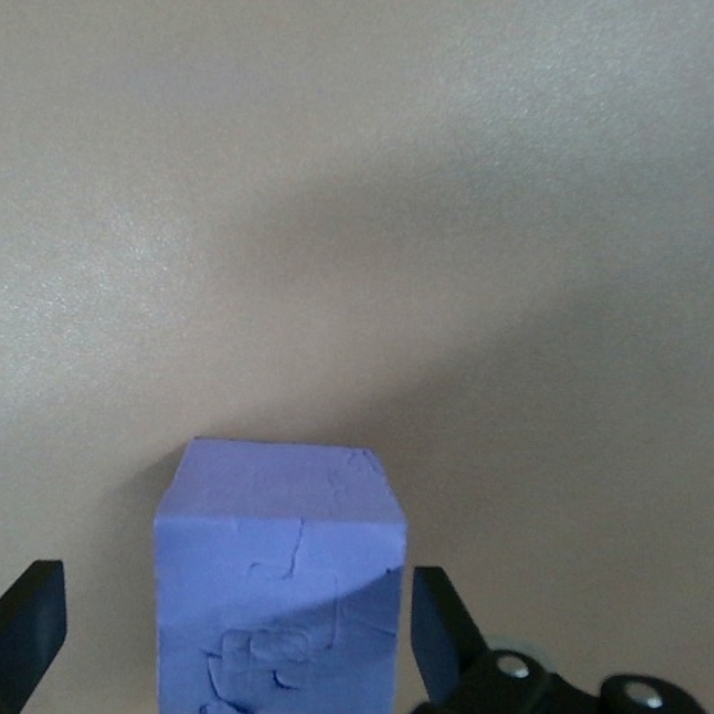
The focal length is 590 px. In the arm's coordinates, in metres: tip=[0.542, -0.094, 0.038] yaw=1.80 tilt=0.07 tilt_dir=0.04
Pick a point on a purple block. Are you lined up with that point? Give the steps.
Purple block: at (279, 603)
Going straight down, the gripper lands at: (239, 596)
Error right in the image: about 0.011 m
Error up in the image: about 0.008 m
Image right, in the arm's axes = (cos(yaw), sin(yaw)) = (cos(1.80), sin(1.80)) = (-0.227, 0.974)
Image up, in the arm's axes = (-sin(yaw), cos(yaw)) = (-0.974, -0.227)
Move = error right * image right + error up * image up = 0.011 * (-0.227, 0.974) + 0.008 * (-0.974, -0.227) = (-0.010, 0.009) m
New position = tip + move = (0.542, -0.094) + (-0.010, 0.009) = (0.532, -0.085) m
Distance to move = sqrt((-0.010)^2 + 0.009^2) = 0.013 m
Lined up (within 0.02 m)? 0.013 < 0.02, so yes
